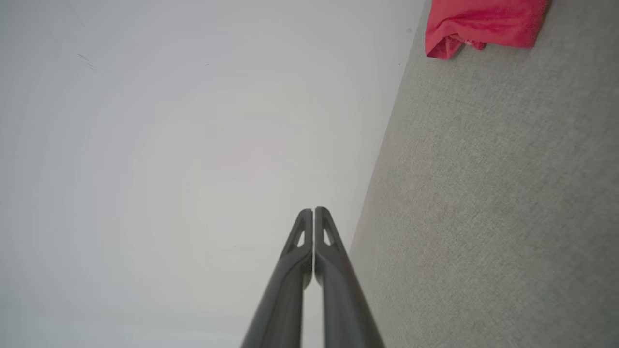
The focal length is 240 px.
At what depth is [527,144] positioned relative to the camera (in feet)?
0.469

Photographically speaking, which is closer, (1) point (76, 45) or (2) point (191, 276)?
(1) point (76, 45)

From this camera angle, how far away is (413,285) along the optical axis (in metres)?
0.246

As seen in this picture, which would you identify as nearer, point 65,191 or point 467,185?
point 467,185

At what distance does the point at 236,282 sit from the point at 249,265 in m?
0.085

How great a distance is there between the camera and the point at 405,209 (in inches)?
11.05

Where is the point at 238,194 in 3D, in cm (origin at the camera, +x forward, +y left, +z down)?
(63.2, 18.5, 5.3)

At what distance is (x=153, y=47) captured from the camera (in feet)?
1.597

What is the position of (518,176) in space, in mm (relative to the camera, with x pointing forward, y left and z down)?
(147, -133, 1)

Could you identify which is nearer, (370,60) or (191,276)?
(370,60)

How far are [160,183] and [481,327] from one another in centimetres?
68.7

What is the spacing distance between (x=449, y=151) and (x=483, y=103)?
0.050m

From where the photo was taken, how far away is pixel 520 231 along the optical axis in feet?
0.468

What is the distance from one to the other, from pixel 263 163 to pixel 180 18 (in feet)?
1.147

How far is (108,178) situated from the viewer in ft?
1.971

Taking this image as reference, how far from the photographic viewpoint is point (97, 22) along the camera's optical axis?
17.98 inches

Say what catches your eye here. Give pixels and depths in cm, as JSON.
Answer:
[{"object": "garment", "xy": [484, 21], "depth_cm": 16.8}]

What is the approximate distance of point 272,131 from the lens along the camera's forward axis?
58.5 cm
